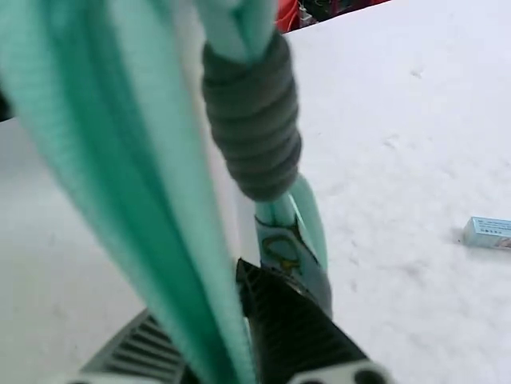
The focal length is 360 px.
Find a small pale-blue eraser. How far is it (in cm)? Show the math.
Location: (487, 232)
Endpoints: (485, 248), (488, 218)
Size in pixels = √((488 − 485)² + (248 − 218)²) = 30 px
Real size ≈ 2.2 cm
Depth = focal length × real size ÷ size in pixels = 360 × 2.2 ÷ 30 = 26.4 cm
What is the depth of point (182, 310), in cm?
8.4
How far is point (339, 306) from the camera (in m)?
0.24
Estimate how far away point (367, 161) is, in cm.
32.7
